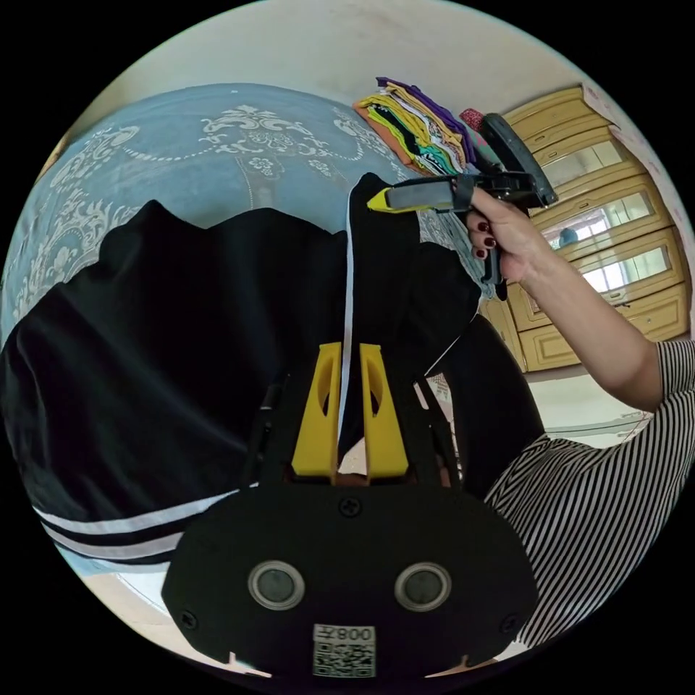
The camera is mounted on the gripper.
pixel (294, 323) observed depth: 192 millimetres.
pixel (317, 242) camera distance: 224 millimetres.
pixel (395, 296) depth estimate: 270 millimetres.
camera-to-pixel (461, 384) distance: 412 millimetres.
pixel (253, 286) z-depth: 170 millimetres.
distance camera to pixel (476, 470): 319 millimetres.
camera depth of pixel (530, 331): 1168 millimetres.
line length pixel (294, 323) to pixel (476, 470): 419 millimetres.
